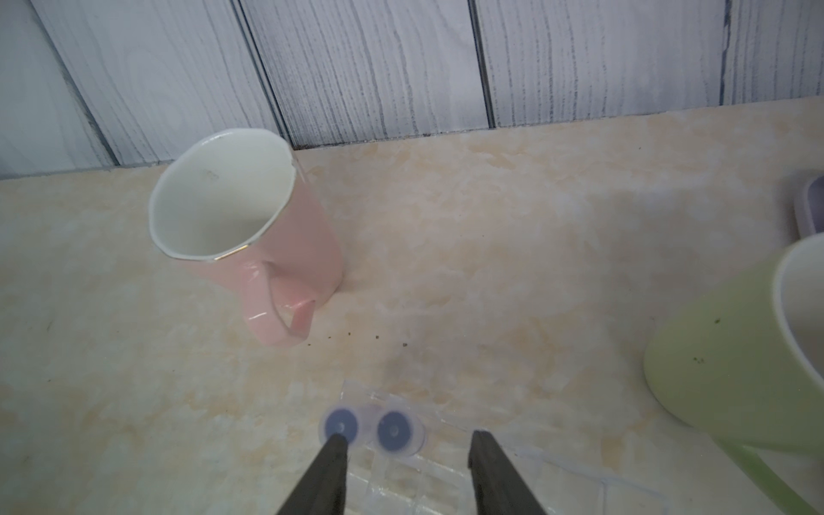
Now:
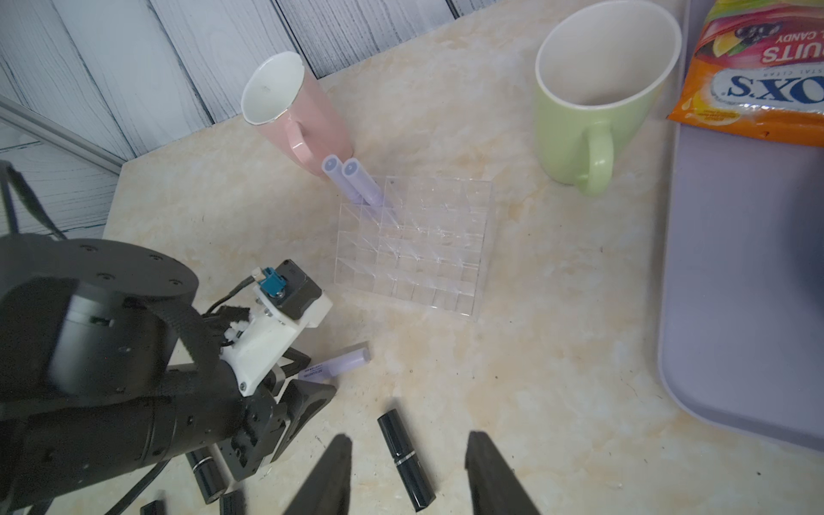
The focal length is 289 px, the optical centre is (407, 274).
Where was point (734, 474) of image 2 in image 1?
out of view
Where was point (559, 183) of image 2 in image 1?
[674, 418]
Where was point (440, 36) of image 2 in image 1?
[475, 144]
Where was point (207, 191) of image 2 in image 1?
[72, 278]
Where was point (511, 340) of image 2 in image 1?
out of view
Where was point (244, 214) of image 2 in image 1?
[132, 341]
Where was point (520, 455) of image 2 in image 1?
out of view
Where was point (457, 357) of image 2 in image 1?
out of view
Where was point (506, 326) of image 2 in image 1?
out of view
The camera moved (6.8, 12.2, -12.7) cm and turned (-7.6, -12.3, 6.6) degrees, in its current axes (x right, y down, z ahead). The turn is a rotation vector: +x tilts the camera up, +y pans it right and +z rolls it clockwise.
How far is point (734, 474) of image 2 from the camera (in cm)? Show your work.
In image 1: out of view, so can't triangulate
Depth: about 19.1 cm
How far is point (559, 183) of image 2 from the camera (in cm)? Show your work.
In image 1: (674, 418)
Lens distortion: small, but non-square pixels can throw off triangulation
Depth: about 27.9 cm
